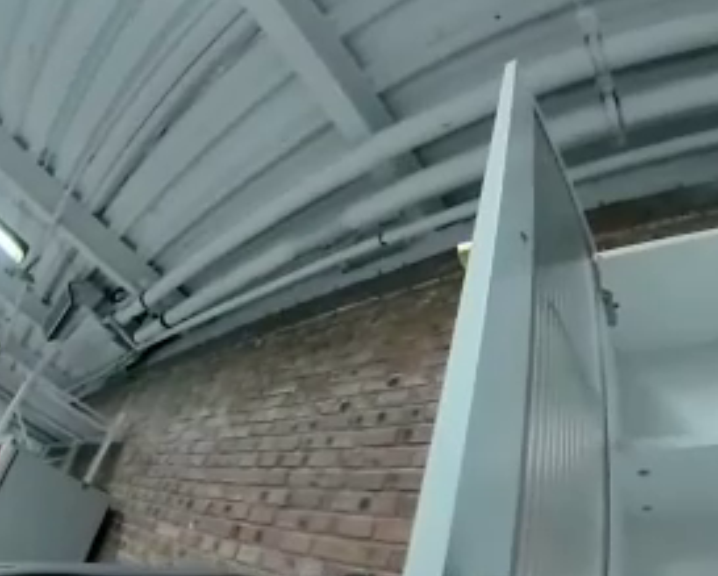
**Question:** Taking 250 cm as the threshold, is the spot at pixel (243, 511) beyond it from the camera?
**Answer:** nope

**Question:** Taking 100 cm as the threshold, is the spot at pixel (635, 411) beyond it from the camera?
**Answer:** nope

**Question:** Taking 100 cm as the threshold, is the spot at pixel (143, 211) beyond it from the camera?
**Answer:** yep

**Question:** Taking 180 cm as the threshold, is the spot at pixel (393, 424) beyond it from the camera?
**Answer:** nope

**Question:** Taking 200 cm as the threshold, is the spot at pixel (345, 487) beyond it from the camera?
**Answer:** nope

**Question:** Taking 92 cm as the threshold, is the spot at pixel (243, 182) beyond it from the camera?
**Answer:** yep

